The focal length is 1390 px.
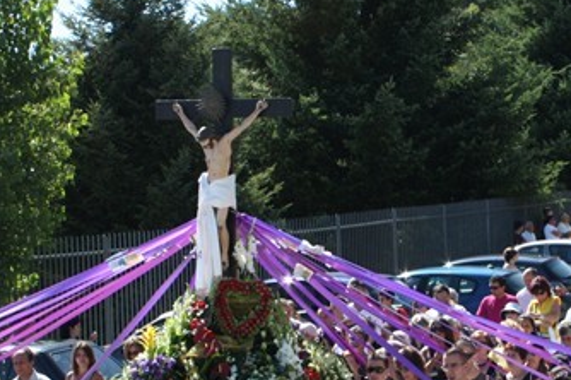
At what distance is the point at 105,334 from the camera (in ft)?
79.7

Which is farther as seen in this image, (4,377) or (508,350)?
(4,377)

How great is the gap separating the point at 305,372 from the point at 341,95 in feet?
75.9

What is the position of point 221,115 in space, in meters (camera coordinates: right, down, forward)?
(-0.48, -0.56, 10.67)

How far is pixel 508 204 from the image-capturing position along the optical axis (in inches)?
1431

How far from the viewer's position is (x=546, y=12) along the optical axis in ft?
147

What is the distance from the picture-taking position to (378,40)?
112ft

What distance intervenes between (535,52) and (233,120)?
3505 centimetres

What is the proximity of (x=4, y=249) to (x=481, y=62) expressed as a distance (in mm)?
17430

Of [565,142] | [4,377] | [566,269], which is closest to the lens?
[4,377]

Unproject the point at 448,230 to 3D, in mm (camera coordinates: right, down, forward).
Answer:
(3982, 974, 33871)

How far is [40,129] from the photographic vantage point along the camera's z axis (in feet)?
68.4

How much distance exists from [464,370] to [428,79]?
78.4ft

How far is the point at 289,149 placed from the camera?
33.4 m

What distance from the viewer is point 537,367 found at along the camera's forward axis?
12444 mm

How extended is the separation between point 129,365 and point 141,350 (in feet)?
5.07

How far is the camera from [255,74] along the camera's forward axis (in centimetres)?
3468

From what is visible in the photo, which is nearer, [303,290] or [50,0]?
[303,290]

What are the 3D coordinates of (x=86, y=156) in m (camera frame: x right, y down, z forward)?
(-4.22, -0.70, 30.27)

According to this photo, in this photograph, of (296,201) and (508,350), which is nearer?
(508,350)

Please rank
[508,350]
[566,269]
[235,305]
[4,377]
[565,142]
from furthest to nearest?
1. [565,142]
2. [566,269]
3. [4,377]
4. [508,350]
5. [235,305]

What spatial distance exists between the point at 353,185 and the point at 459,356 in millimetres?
23120

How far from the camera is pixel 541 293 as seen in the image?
53.2 feet
